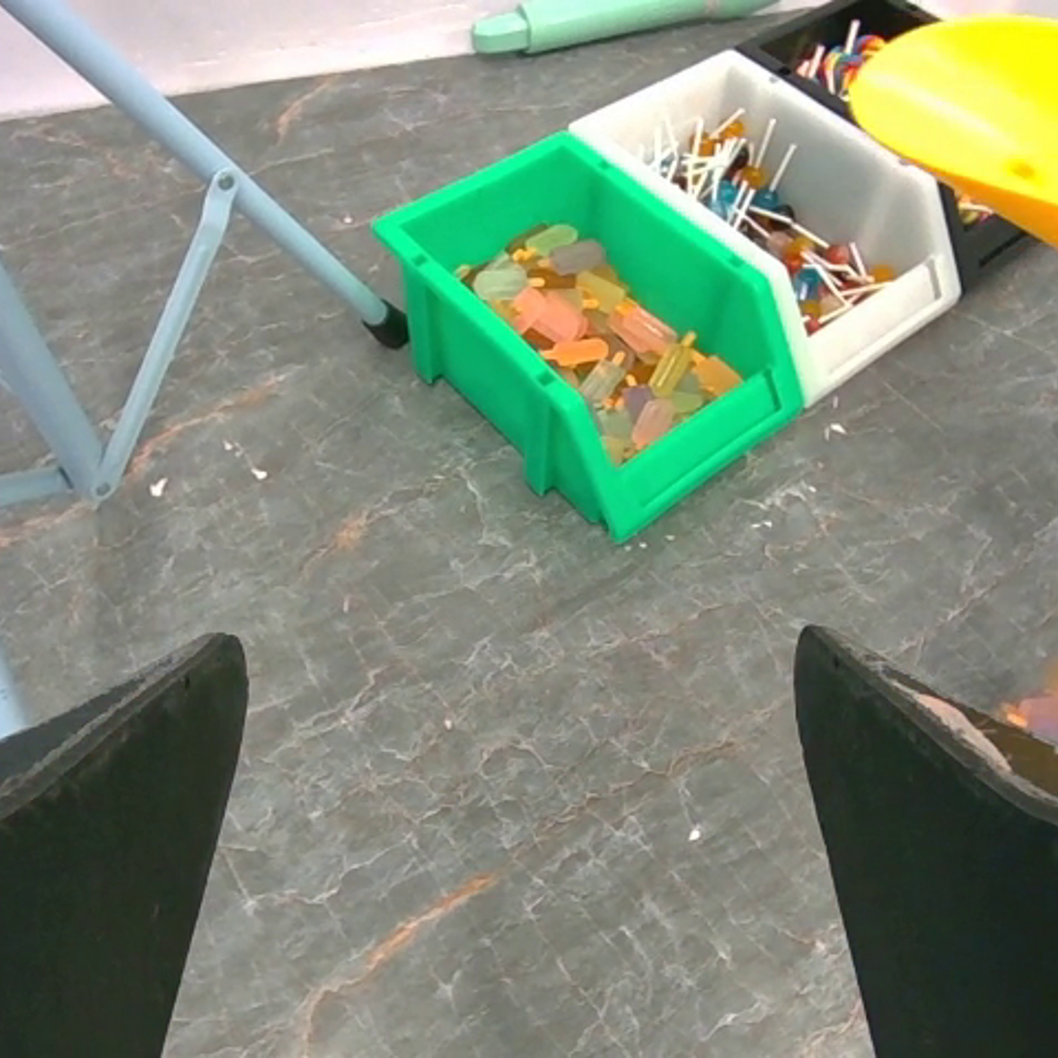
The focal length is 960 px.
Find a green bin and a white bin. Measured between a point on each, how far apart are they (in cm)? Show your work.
Green bin: pixel (556, 186), depth ≈ 48.5 cm
White bin: pixel (860, 197), depth ≈ 49.6 cm
Gap in the image plane ≈ 15.9 cm
Depth gap = 49.6 - 48.5 = 1.1 cm
Straight-line distance = √(gap in the image plane² + depth gap²) = √(15.9² + 1.1²) = 15.9 cm
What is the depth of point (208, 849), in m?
0.129
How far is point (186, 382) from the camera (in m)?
0.486
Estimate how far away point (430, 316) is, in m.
0.445
